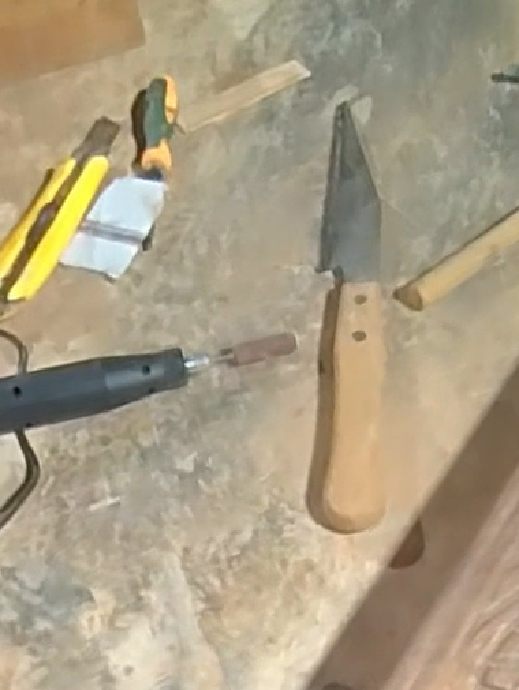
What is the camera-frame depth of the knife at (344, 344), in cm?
48.4
